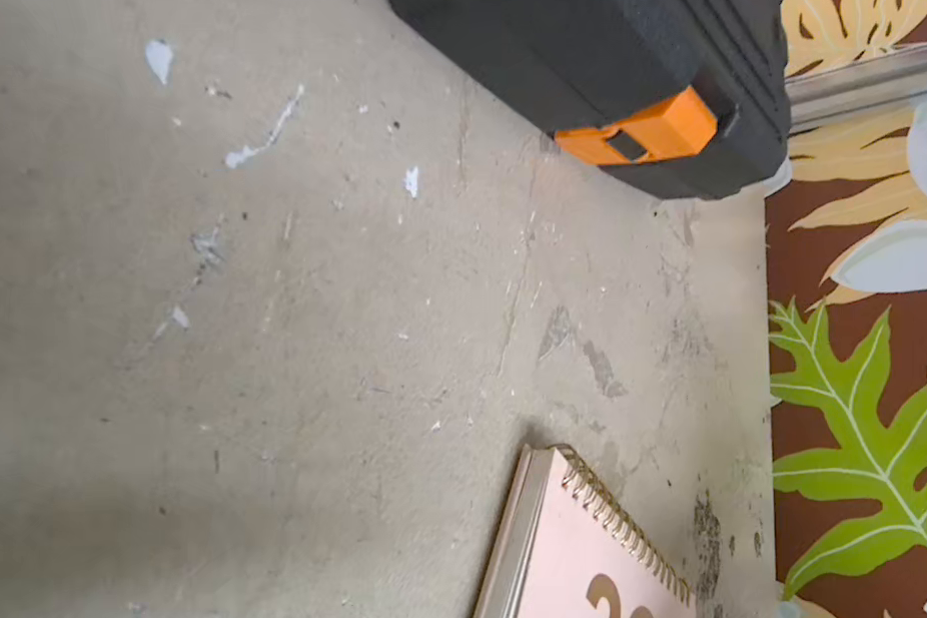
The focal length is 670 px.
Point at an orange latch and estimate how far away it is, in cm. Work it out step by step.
Pixel: (676, 126)
Edges: (580, 160), (713, 113)
Apparent size = sqrt((713 - 580)^2 + (160 - 113)^2) = 141 px
Actual size ≈ 5.4 cm
Depth = focal length * actual size / apparent size = 670 * 5.4 / 141 = 25.7 cm
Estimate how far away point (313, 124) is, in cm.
16.4
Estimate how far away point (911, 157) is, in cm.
57.9
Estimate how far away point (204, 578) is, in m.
0.13
